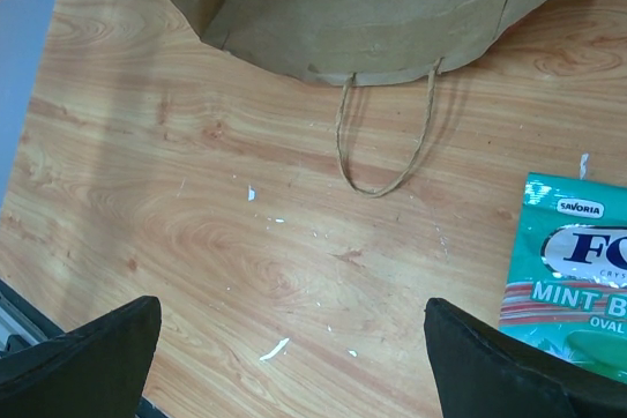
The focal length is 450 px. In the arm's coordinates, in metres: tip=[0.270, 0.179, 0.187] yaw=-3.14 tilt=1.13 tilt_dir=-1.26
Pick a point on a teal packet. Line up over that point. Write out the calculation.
Teal packet: at (607, 288)
Where the gripper would land: (442, 318)
Offset right in the picture ≈ 0.093 m
Offset up in the picture ≈ 0.014 m
Picture right, in the arm's axes = (cos(yaw), sin(yaw)) = (cos(-3.14), sin(-3.14)) = (-1.000, -0.002)
Picture up, in the arm's axes = (-sin(yaw), cos(yaw)) = (0.002, -1.000)
Move = offset right × picture right + offset up × picture up = 0.093 × (-1.000, -0.002) + 0.014 × (0.002, -1.000) = (-0.093, -0.014) m
Goal = tip + move = (0.270, 0.179) + (-0.093, -0.014) = (0.177, 0.165) m
Length of the move = √((-0.093)² + (-0.014)²) = 0.094 m
Already lined up (within 0.02 m)? 0.094 ≥ 0.02, so no
